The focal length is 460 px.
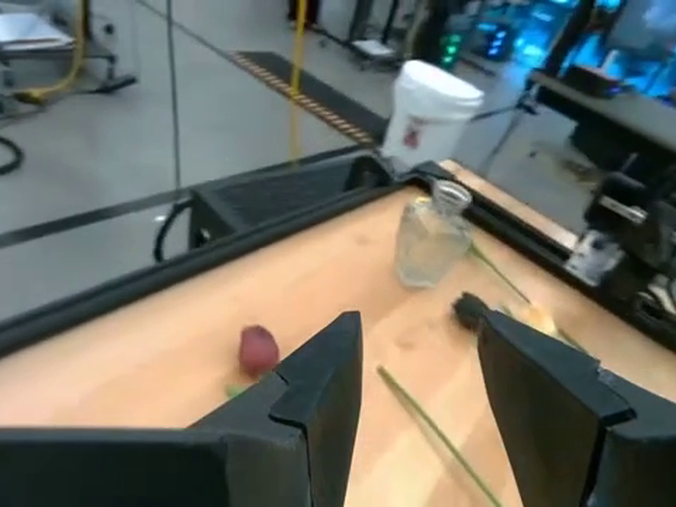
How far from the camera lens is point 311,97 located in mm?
3631

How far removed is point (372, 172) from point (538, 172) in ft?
10.799

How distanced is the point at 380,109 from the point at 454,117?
1515 mm

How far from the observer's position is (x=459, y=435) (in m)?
0.410

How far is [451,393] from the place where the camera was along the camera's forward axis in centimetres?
44.7

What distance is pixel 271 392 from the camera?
0.068 meters

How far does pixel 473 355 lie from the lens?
1.628 feet

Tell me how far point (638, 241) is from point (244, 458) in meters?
0.530

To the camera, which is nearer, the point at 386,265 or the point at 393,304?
the point at 393,304

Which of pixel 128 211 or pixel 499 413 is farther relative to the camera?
pixel 128 211

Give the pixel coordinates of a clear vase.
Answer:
[430, 241]

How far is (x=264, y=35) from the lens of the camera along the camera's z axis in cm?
452.5

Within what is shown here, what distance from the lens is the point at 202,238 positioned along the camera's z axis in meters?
1.164

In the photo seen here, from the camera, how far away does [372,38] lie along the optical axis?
5.196 meters

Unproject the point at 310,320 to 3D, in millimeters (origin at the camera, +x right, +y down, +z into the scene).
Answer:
(-27, 69, 476)

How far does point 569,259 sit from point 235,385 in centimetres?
54.9

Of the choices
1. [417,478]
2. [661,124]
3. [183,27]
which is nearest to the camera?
[417,478]

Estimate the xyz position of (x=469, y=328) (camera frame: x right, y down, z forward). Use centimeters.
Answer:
(15.6, 8.9, 52.9)
